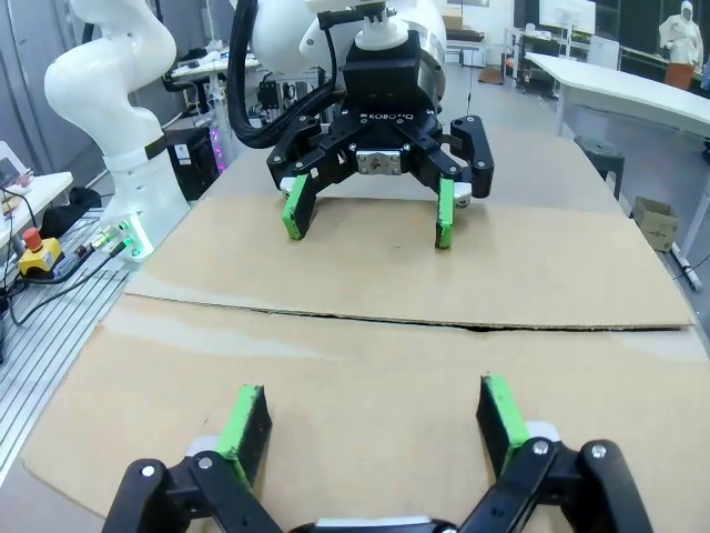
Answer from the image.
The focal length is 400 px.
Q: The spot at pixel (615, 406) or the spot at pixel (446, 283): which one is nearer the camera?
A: the spot at pixel (615, 406)
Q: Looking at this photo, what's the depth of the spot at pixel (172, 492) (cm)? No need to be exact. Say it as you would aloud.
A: nine centimetres
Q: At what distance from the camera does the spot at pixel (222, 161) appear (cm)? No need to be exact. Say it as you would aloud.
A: two hundred sixteen centimetres
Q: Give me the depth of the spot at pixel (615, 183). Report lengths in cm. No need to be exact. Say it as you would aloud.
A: one hundred eighty-seven centimetres
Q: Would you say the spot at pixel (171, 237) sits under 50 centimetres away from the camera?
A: yes
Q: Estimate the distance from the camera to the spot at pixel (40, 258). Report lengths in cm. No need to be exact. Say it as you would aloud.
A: sixty centimetres
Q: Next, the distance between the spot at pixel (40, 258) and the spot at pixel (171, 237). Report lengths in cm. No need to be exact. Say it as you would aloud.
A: fifty-eight centimetres
